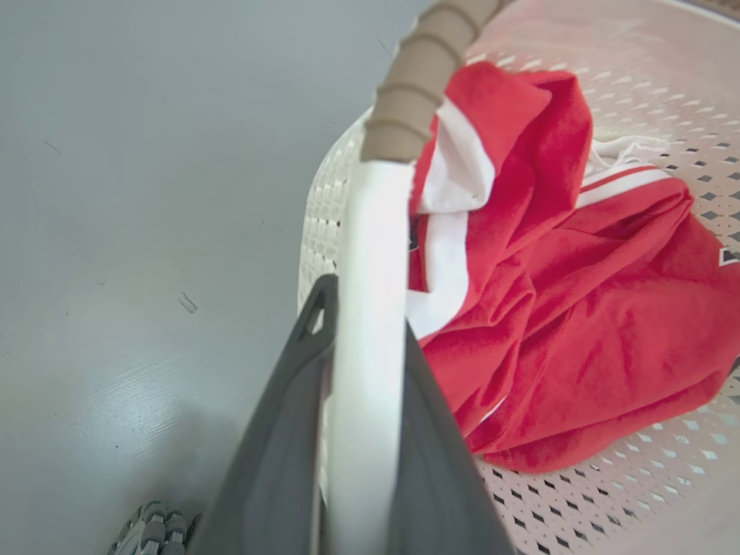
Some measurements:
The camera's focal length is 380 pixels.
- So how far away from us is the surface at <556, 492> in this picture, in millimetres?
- 221 millimetres.
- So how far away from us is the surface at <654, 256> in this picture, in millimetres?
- 223 millimetres.
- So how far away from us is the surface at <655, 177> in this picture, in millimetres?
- 217 millimetres.
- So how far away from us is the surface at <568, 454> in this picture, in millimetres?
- 212 millimetres.
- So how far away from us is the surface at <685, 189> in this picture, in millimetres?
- 219 millimetres.
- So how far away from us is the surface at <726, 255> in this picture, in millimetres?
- 222 millimetres.
